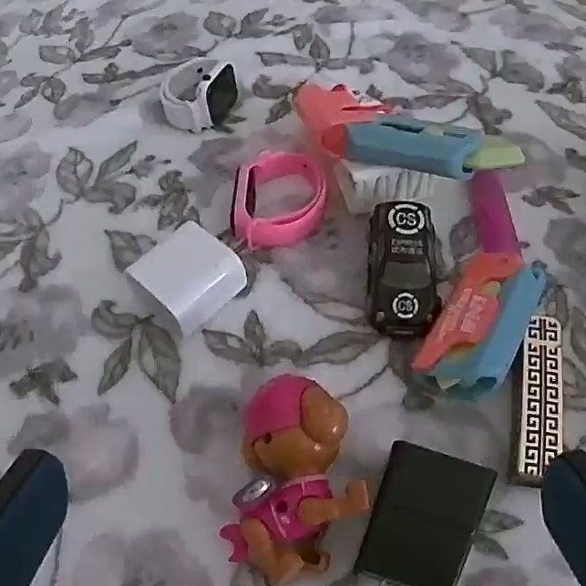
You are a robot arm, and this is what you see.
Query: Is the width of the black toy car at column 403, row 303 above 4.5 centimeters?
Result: No
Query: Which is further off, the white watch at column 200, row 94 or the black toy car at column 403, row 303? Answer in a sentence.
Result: As for the white watch at column 200, row 94 and the black toy car at column 403, row 303, the farther away is the white watch.
